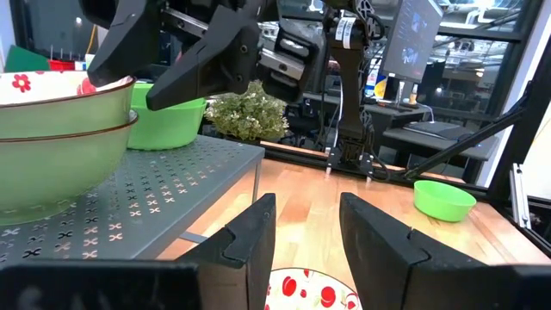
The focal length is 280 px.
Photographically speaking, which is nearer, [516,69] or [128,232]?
[128,232]

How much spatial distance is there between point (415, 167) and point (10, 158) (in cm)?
75.4

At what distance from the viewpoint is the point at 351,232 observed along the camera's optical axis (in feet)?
0.292

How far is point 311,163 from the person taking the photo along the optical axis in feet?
2.520

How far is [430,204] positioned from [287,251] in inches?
13.33

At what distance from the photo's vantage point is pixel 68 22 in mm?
3322

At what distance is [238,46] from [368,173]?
1.915ft

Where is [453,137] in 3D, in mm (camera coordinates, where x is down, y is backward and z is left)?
(-82, -1073, -680)

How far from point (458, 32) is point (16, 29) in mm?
4889

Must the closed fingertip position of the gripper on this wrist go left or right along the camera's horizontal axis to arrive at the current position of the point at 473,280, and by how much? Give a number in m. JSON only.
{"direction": "right", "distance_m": 0.018}

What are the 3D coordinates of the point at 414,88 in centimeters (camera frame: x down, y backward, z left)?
(-34.4, -135.9, -67.0)

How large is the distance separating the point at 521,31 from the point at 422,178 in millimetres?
2121

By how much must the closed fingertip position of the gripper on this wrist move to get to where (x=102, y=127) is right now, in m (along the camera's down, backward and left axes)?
(-0.035, -0.033, 0.100)

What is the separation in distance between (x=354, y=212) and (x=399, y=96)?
132.2cm

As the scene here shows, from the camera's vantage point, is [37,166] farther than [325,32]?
No

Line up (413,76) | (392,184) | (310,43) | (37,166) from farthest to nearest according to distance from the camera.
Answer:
(413,76), (392,184), (310,43), (37,166)

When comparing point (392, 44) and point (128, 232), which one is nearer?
point (128, 232)

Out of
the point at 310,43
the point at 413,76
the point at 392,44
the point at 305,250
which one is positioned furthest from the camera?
the point at 413,76

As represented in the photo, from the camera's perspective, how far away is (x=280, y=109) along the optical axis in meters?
0.644

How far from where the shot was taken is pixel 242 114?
616 mm

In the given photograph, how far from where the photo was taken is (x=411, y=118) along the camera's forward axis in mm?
1193

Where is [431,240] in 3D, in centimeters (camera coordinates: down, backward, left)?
(2.0, -6.6, -3.7)

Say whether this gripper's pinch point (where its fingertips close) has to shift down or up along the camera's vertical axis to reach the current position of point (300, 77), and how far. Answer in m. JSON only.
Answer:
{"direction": "up", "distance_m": 0.082}

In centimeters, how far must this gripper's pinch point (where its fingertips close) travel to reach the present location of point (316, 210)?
42.9

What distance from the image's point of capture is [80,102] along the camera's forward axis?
0.126m

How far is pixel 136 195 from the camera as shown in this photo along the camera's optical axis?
20.0 centimetres

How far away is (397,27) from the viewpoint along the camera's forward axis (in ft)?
3.341
